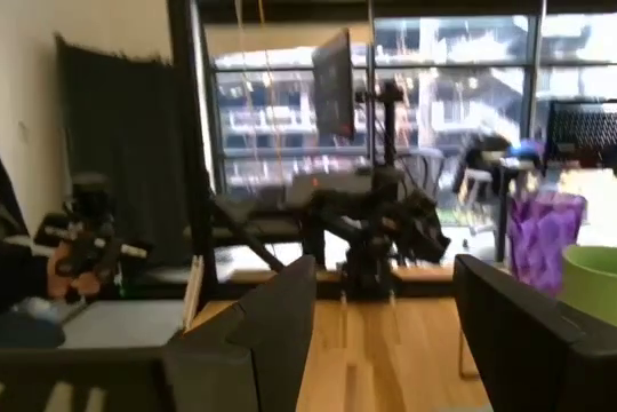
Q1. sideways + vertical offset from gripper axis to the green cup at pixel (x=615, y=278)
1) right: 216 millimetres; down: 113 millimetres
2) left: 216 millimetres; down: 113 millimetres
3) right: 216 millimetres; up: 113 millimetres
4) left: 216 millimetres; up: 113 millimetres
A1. 1

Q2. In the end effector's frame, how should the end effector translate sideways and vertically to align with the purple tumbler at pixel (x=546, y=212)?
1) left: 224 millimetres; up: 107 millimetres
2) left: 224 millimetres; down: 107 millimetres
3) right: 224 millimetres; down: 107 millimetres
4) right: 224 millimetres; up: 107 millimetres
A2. 3

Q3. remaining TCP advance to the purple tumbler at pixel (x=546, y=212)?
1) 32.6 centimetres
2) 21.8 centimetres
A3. 1

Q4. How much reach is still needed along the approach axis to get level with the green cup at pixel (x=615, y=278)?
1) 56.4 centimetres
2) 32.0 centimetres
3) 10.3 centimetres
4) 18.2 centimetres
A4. 4

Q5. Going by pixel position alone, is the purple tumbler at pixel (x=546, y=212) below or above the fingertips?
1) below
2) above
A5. 2

